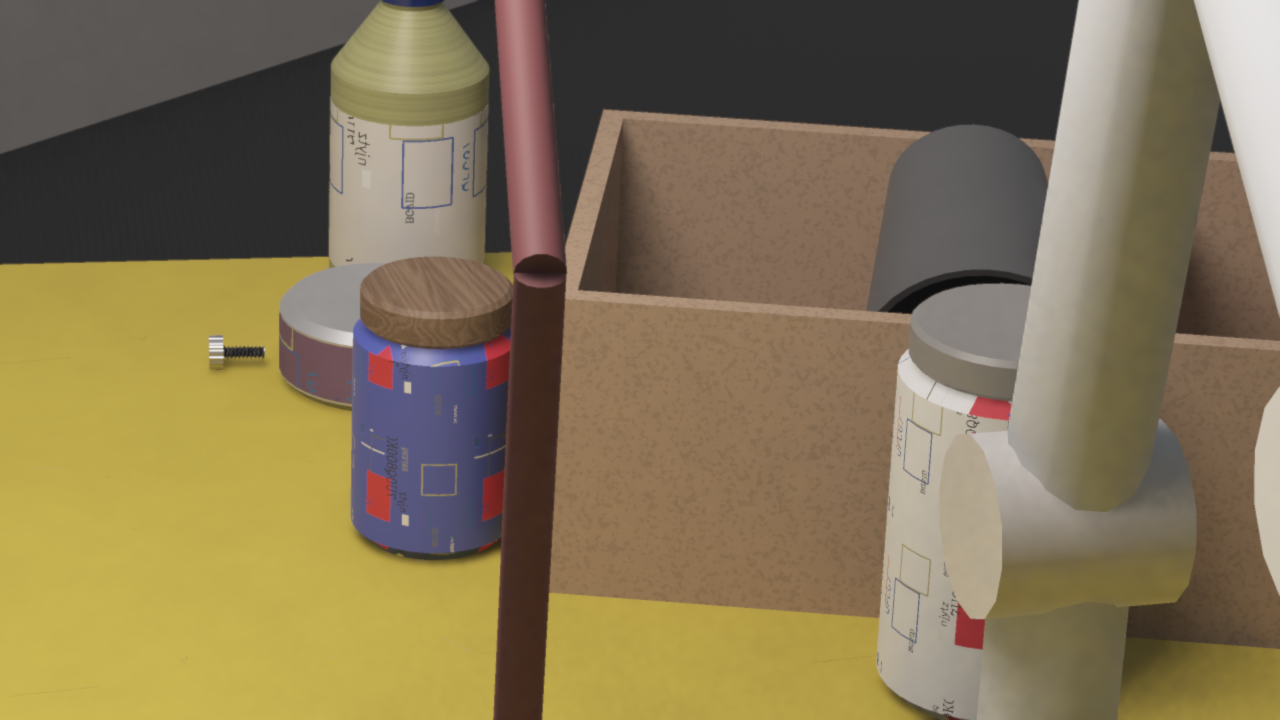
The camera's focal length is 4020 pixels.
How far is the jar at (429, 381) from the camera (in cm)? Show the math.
Real size ≈ 11.5 cm
Edge pixels: (421, 558), (435, 256)
Apparent size = √((435 − 421)² + (558 − 256)²) = 302 px
Distance = focal length × real size / apparent size = 4020 × 11.5 / 302 = 153.1 cm
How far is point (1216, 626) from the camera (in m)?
1.490
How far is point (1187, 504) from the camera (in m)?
1.242
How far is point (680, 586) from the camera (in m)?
1.503
